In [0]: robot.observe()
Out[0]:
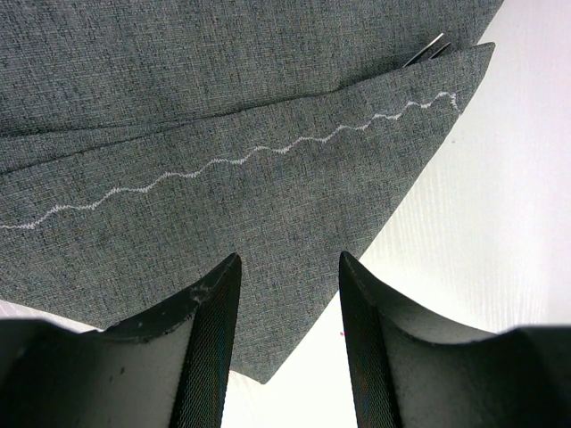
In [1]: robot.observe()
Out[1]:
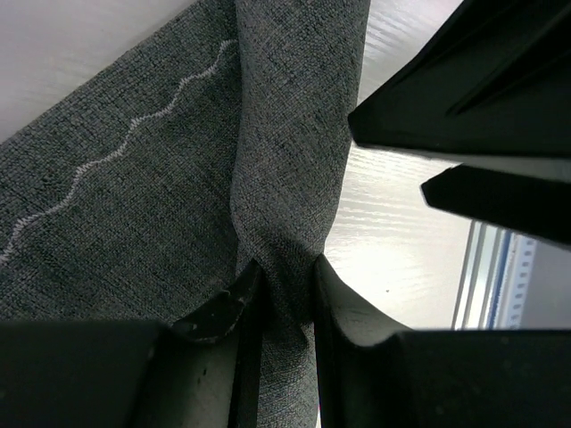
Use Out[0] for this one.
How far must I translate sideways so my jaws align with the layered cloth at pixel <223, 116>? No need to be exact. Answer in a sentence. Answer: Measured sideways from the fingers, the position of the layered cloth at pixel <223, 116> is 3 cm to the left.
